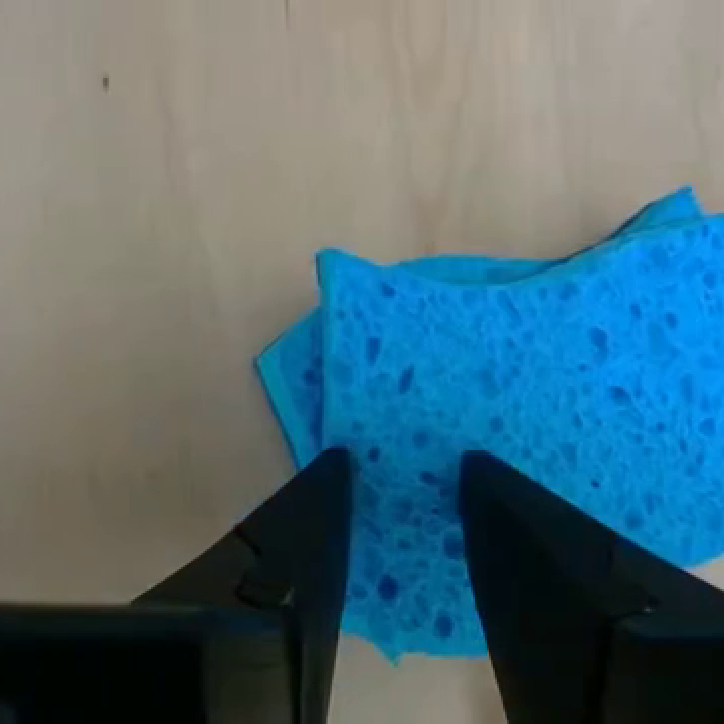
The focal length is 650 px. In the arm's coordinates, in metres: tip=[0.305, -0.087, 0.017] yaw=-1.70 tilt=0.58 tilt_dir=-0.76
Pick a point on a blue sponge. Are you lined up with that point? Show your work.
Blue sponge: pixel (650, 371)
Spot straight below the gripper: (381, 482)
Gap right in the image ≈ 0.054 m
Gap up in the image ≈ 0.020 m
Image right, in the arm's axes = (cos(yaw), sin(yaw)) = (cos(-1.70), sin(-1.70)) = (-0.129, -0.992)
Image up, in the arm's axes = (-sin(yaw), cos(yaw)) = (0.992, -0.129)
Move = gap right * image right + gap up * image up = 0.054 * (-0.129, -0.992) + 0.020 * (0.992, -0.129) = (0.013, -0.056) m
Goal = tip + move = (0.305, -0.087) + (0.013, -0.056) = (0.318, -0.143) m
Distance to move = sqrt(0.013^2 + (-0.056)^2) = 0.057 m
Lined up (within 0.02 m)? 0.057 >= 0.02, so no
